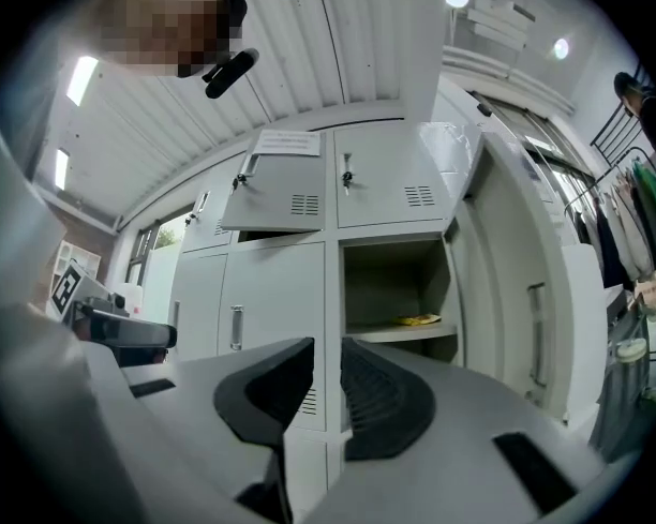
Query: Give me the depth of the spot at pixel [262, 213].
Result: That's 370 mm.
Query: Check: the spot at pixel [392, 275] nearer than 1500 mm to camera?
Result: yes
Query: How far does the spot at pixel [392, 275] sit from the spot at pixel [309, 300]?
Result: Close to 453 mm.
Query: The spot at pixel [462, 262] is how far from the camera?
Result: Depth: 245 mm.
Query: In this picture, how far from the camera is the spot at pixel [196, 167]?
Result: Looks like 1415 mm.
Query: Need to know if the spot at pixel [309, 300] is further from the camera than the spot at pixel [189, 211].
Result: no
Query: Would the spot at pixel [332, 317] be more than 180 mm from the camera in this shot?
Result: yes
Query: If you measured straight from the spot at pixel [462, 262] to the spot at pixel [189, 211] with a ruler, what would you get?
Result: It comes to 2954 mm.
